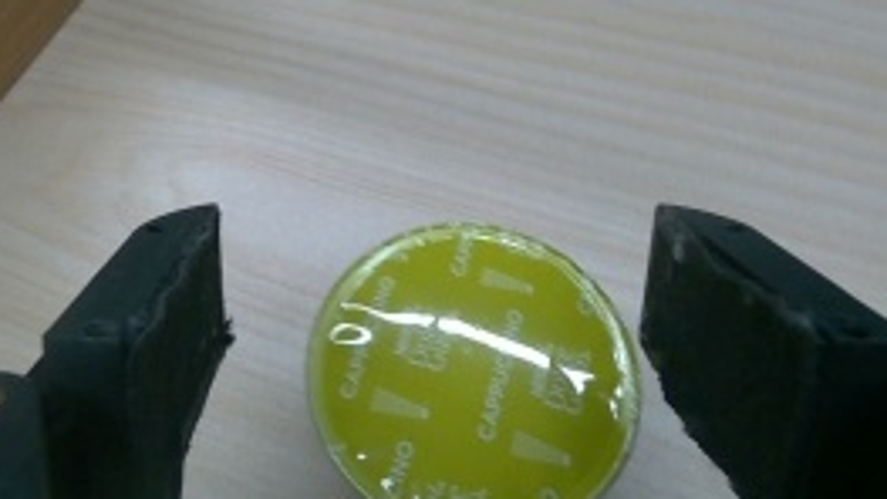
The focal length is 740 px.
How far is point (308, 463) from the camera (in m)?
0.144
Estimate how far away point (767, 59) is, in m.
0.202
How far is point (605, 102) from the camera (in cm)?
19.4
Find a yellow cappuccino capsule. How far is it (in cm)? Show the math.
Location: (473, 369)
Endpoints: (337, 465), (609, 302)
Size in the image = sqrt((609 - 337)^2 + (465 - 302)^2) = 317 px
Real size ≈ 5.1 cm
Depth = focal length * real size / size in the image = 740 * 5.1 / 317 = 11.9 cm
